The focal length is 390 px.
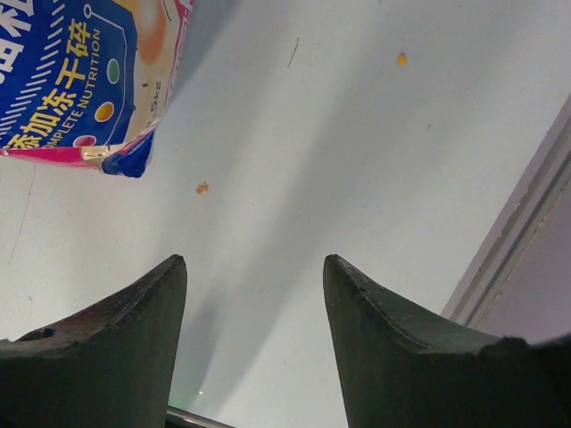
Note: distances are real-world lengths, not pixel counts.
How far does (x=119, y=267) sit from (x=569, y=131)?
0.45 metres

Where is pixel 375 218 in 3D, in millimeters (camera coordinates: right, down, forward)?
(86, 5, 383)

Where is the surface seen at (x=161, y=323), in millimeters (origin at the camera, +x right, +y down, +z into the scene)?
(-36, 32, 108)

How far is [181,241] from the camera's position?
0.37m

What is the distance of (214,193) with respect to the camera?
361mm

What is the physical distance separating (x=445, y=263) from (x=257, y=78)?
0.26m

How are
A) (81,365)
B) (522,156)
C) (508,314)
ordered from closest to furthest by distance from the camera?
(81,365), (522,156), (508,314)

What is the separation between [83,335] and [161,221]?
11.97 inches

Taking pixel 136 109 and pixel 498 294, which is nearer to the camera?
pixel 136 109

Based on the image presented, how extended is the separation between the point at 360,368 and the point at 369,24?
0.32 m

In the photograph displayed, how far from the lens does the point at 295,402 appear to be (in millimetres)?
433

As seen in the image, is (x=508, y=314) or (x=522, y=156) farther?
(x=508, y=314)

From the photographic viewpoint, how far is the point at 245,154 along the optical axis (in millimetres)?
354

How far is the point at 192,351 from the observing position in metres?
0.40

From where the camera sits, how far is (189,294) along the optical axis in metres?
0.39

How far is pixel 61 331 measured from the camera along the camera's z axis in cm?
7.4

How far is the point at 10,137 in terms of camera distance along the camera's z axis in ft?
0.52
